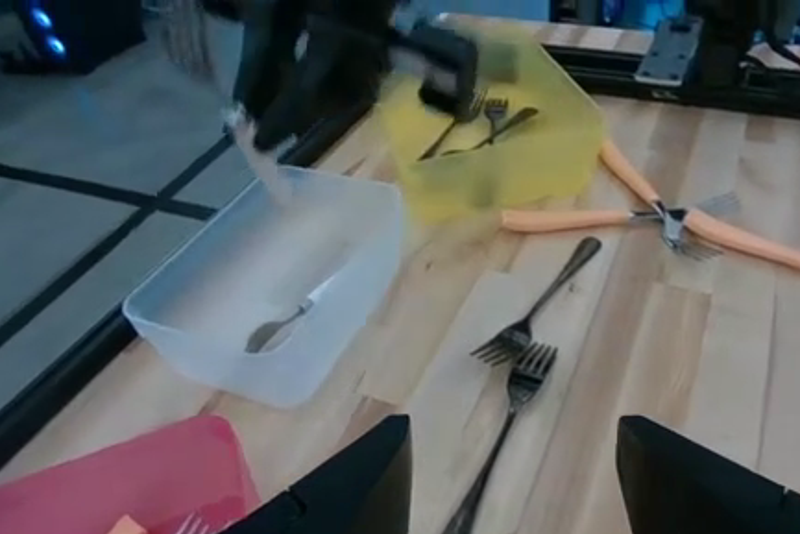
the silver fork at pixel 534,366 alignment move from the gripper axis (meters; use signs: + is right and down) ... (0.040, 0.103)
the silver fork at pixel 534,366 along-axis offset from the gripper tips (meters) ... 0.283
